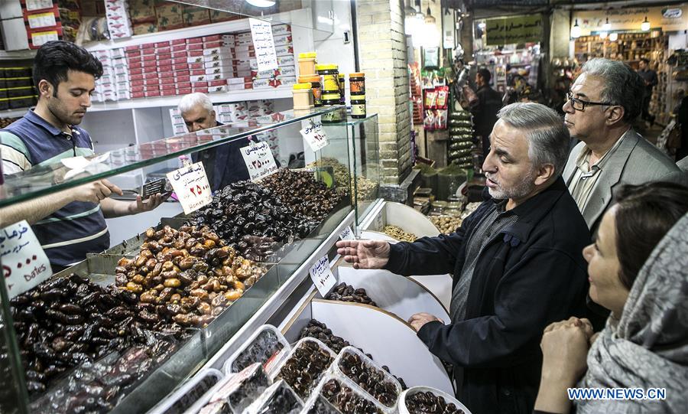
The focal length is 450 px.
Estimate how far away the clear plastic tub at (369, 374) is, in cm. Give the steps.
Edges: (339, 353), (398, 398)
True size ≈ 33.4 cm
Size in the image = sqrt((398 - 339)^2 + (398 - 353)^2) = 74 px
Distance from the camera = focal length * true size / size in the image = 450 * 33.4 / 74 = 203.1 cm
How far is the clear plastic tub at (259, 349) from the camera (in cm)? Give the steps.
Edges: (227, 374), (274, 326)
True size ≈ 28.4 cm
Size in the image = sqrt((274 - 227)^2 + (374 - 326)^2) = 67 px
Distance from the camera = focal length * true size / size in the image = 450 * 28.4 / 67 = 190.7 cm
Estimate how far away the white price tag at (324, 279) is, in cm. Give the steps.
Edges: (316, 261), (328, 292)
True size ≈ 19.8 cm
Size in the image = sqrt((328 - 316)^2 + (292 - 261)^2) = 33 px
Distance from the camera = focal length * true size / size in the image = 450 * 19.8 / 33 = 270.0 cm
